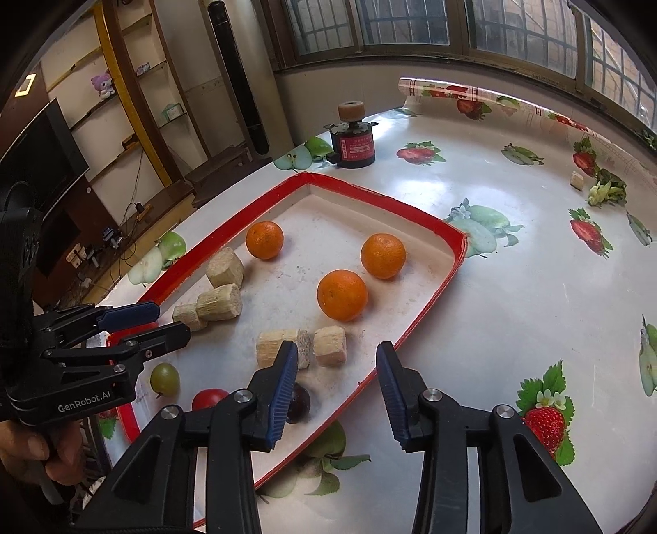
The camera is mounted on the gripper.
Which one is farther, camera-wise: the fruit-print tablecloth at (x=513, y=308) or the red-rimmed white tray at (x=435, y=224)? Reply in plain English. Out of the fruit-print tablecloth at (x=513, y=308) and the red-rimmed white tray at (x=435, y=224), the one further from the camera is the red-rimmed white tray.
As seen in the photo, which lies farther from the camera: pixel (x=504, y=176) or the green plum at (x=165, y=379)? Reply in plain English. Comparing how far pixel (x=504, y=176) and the green plum at (x=165, y=379) are from the camera, the farther is pixel (x=504, y=176).
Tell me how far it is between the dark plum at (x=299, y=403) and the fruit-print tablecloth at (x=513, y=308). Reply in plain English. The dark plum at (x=299, y=403) and the fruit-print tablecloth at (x=513, y=308) sit about 0.169 m from each other.
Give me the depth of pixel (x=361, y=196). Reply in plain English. The distance from the camera to pixel (x=361, y=196) is 0.236 m.
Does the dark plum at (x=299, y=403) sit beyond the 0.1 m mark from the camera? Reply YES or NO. YES
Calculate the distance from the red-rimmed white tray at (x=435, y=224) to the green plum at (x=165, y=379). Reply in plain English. The Euclidean distance from the red-rimmed white tray at (x=435, y=224) to the green plum at (x=165, y=379) measures 0.247 m.
